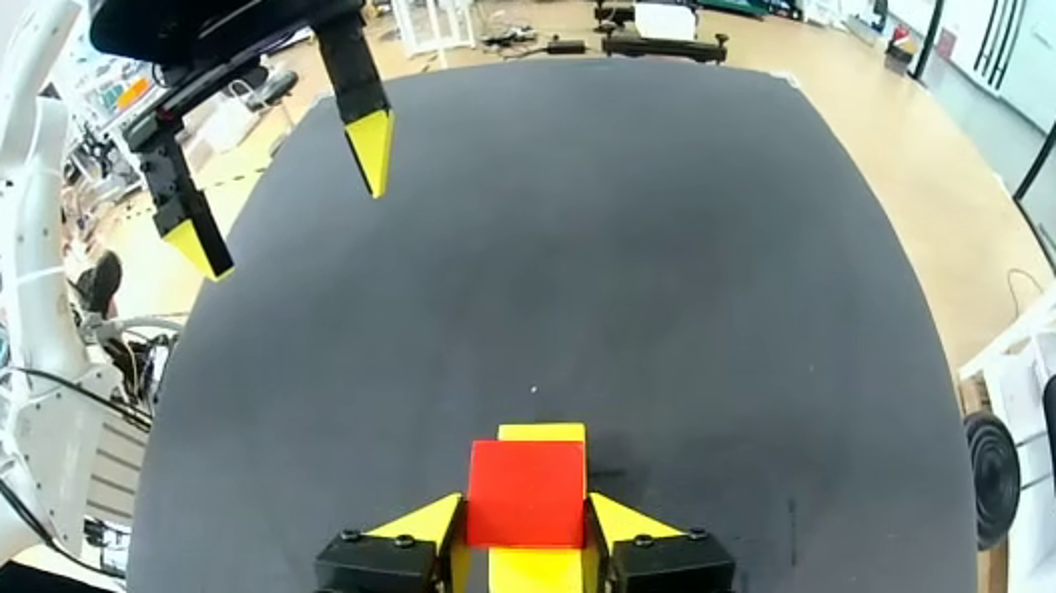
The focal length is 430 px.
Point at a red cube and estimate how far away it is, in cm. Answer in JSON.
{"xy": [523, 481], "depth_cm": 11.4}
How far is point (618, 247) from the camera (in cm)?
29.3
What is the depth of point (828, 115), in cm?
160.6
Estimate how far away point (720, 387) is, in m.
0.238
